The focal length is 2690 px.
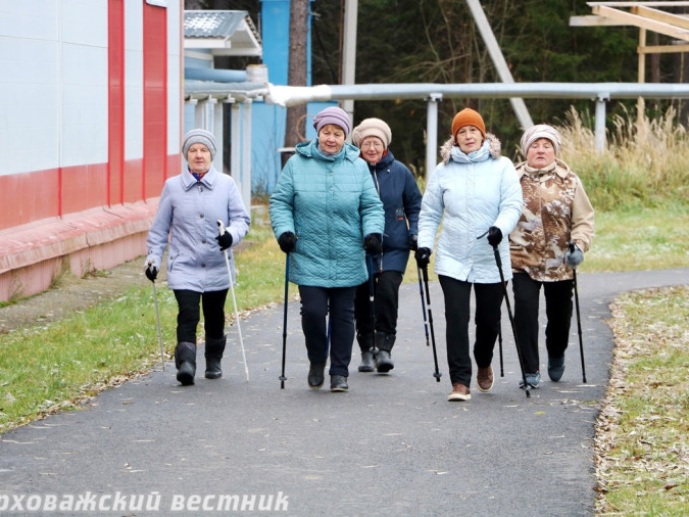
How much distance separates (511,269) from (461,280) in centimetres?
58

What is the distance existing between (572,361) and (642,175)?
2623 centimetres

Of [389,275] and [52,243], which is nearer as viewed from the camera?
[389,275]

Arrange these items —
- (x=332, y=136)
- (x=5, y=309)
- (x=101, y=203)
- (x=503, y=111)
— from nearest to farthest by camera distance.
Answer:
(x=332, y=136) → (x=5, y=309) → (x=101, y=203) → (x=503, y=111)

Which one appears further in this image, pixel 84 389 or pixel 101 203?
pixel 101 203

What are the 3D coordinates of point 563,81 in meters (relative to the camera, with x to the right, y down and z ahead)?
(5.94, -4.79, 72.75)

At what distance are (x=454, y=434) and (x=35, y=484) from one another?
9.97 feet

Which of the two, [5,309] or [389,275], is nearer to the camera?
[389,275]

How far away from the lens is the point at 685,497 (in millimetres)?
11648

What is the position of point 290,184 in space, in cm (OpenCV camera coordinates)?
(-34, -46, 1666)

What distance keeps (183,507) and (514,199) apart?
5180 mm

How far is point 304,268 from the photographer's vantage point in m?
16.7

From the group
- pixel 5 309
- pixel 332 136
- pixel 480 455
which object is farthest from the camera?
pixel 5 309

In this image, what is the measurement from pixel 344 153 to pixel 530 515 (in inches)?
234

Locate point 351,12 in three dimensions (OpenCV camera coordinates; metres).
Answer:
(0.16, -5.47, 59.84)

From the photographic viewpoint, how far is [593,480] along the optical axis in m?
12.3

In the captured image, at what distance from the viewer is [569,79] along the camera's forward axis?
7287 centimetres

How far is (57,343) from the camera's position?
65.6 ft

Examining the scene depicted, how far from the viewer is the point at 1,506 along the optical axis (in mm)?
11344

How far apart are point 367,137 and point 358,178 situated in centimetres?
144

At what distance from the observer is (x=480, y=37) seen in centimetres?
7531

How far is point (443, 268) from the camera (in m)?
16.2

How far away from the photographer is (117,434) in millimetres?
14188
